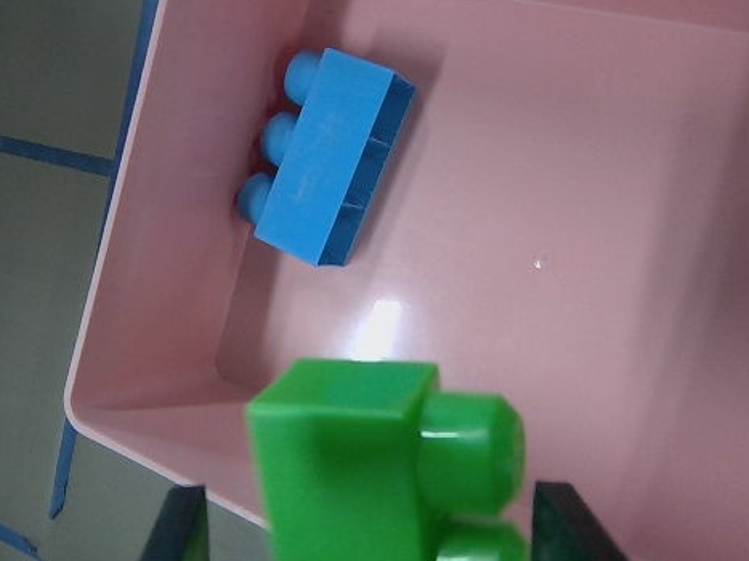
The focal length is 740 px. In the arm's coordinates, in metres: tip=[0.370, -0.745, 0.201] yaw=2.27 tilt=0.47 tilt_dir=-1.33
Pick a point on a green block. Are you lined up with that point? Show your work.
Green block: at (390, 472)
Where the gripper would land: (369, 521)
Gap right in the image ~ 0.009 m
Gap up in the image ~ 0.012 m
Image right, in the arm's axes = (cos(yaw), sin(yaw)) = (cos(2.27), sin(2.27)) = (-0.644, 0.765)
Image up, in the arm's axes = (-sin(yaw), cos(yaw)) = (-0.765, -0.644)
Move = gap right * image right + gap up * image up = 0.009 * (-0.644, 0.765) + 0.012 * (-0.765, -0.644) = (-0.015, -0.001) m
Goal = tip + move = (0.370, -0.745) + (-0.015, -0.001) = (0.355, -0.746) m
Length of the move = sqrt((-0.015)**2 + (-0.001)**2) = 0.015 m
Lined up (within 0.02 m)? 0.015 < 0.02, so yes
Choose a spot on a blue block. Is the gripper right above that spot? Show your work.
Blue block: at (329, 153)
Where the gripper would land: (369, 521)
Gap right in the image ~ -0.074 m
Gap up in the image ~ 0.122 m
Image right, in the arm's axes = (cos(yaw), sin(yaw)) = (cos(2.27), sin(2.27)) = (-0.644, 0.765)
Image up, in the arm's axes = (-sin(yaw), cos(yaw)) = (-0.765, -0.644)
Move = gap right * image right + gap up * image up = -0.074 * (-0.644, 0.765) + 0.122 * (-0.765, -0.644) = (-0.046, -0.135) m
Goal = tip + move = (0.370, -0.745) + (-0.046, -0.135) = (0.324, -0.880) m
Length of the move = sqrt((-0.046)**2 + (-0.135)**2) = 0.143 m
Lined up (within 0.02 m)? 0.143 >= 0.02, so no
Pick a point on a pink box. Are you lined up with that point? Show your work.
Pink box: at (592, 239)
Where the gripper would land: (369, 521)
Gap right in the image ~ 0.035 m
Gap up in the image ~ 0.079 m
Image right, in the arm's axes = (cos(yaw), sin(yaw)) = (cos(2.27), sin(2.27)) = (-0.644, 0.765)
Image up, in the arm's axes = (-sin(yaw), cos(yaw)) = (-0.765, -0.644)
Move = gap right * image right + gap up * image up = 0.035 * (-0.644, 0.765) + 0.079 * (-0.765, -0.644) = (-0.083, -0.024) m
Goal = tip + move = (0.370, -0.745) + (-0.083, -0.024) = (0.287, -0.769) m
Length of the move = sqrt((-0.083)**2 + (-0.024)**2) = 0.086 m
Lined up (within 0.02 m)? 0.086 >= 0.02, so no
